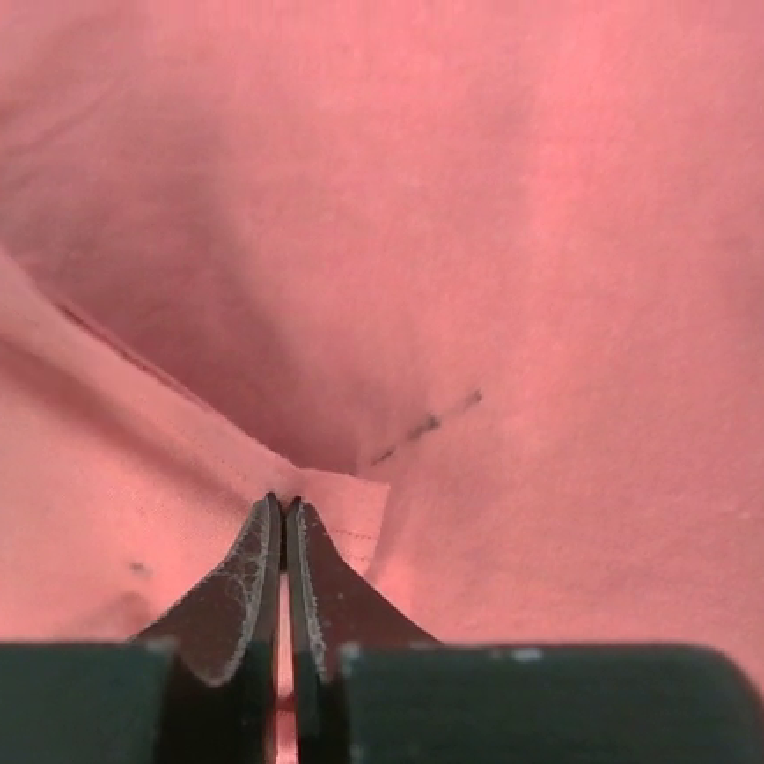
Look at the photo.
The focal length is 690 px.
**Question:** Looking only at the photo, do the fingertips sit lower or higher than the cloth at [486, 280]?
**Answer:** Lower

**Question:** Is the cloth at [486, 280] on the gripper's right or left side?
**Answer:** Right

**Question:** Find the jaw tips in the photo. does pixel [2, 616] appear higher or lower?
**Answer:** Lower

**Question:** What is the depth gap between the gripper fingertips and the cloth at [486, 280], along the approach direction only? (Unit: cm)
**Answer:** 6.9cm

